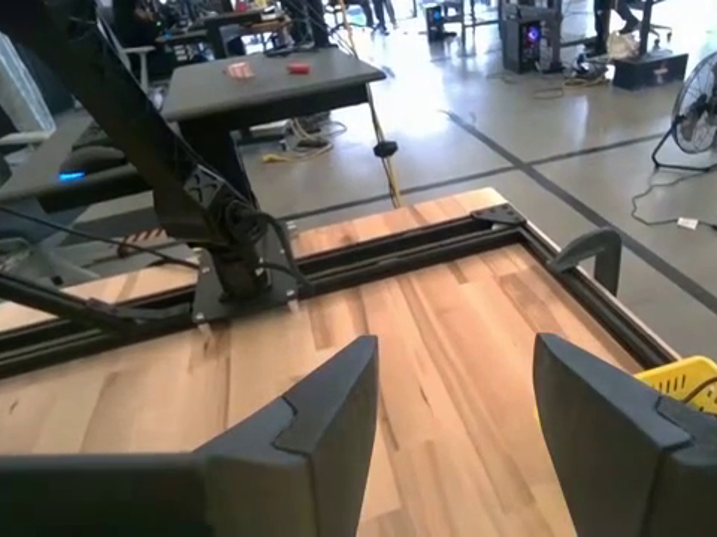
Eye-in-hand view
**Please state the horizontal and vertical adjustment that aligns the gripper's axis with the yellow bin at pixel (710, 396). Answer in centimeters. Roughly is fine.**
22 cm right, 16 cm down

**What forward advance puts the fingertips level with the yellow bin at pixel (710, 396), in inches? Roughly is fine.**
Roughly 9 in

